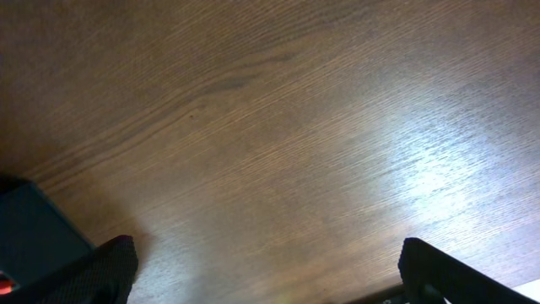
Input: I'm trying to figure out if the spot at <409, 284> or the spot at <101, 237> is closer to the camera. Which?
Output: The spot at <409, 284> is the nearer one.
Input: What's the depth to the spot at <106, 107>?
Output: The camera is 27.3 centimeters from the spot at <106, 107>.
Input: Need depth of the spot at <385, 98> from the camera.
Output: That's 26.1 centimeters.
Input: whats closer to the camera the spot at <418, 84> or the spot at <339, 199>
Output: The nearer one is the spot at <418, 84>.
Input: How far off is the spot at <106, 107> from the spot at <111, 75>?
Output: ~3.3 centimeters
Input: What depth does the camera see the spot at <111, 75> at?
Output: Depth: 26.1 centimeters.
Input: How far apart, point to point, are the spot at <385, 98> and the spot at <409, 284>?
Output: Roughly 20.7 centimeters in a straight line.
